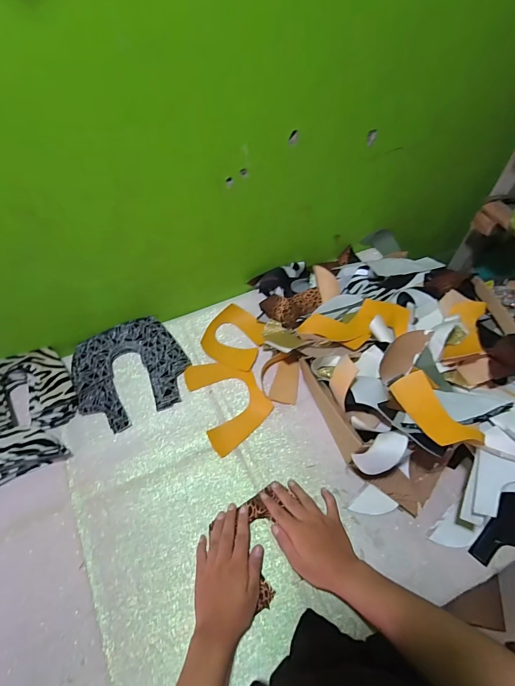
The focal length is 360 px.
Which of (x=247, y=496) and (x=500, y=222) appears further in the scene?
(x=500, y=222)

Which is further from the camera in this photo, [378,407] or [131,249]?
[131,249]

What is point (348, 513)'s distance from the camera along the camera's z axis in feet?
1.798

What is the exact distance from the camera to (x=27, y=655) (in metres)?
0.458

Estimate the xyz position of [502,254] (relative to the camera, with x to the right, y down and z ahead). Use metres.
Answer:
(0.704, -0.254, 1.046)

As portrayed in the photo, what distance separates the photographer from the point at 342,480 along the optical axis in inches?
22.53

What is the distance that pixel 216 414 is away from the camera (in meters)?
0.633

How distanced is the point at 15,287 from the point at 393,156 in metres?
0.694

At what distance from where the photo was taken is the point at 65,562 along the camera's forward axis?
51.4 centimetres

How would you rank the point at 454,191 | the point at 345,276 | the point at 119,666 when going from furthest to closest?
the point at 454,191 → the point at 345,276 → the point at 119,666

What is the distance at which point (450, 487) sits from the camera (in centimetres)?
56.3

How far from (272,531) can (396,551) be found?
179mm

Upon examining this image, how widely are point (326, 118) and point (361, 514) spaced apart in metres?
0.598

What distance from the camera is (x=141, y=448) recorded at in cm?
60.1

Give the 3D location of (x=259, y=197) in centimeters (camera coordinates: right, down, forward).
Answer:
(0.4, -23.9, 59.5)

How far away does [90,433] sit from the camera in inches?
23.95

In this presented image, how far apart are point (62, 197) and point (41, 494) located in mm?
446

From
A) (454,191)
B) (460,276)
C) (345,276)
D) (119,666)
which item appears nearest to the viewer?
(119,666)

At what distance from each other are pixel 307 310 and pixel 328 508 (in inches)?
14.20

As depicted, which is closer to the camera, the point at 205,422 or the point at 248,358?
the point at 205,422

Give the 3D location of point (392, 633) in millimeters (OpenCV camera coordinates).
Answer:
(144, 310, 388)

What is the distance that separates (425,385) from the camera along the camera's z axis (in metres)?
0.510

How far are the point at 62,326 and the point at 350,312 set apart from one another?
0.523m
